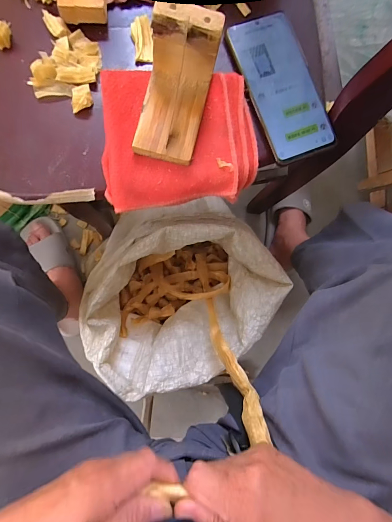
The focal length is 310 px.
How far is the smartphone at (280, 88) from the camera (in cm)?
34.2
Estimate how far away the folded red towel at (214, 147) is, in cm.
33.1
